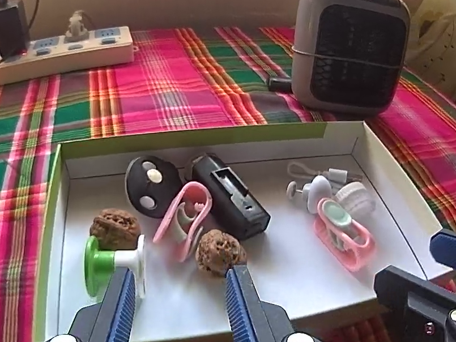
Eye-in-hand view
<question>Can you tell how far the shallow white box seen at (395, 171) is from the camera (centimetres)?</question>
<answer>That's 22.1 cm.</answer>
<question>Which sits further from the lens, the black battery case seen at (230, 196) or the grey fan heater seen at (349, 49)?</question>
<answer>The grey fan heater sits farther back.</answer>
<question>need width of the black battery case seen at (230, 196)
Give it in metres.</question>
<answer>0.027 m, roughly.</answer>
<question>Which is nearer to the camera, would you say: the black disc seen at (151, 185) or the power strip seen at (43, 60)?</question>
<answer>The black disc is closest.</answer>
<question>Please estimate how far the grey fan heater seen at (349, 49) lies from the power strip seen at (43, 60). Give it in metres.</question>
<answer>Best guess: 0.335 m.</answer>
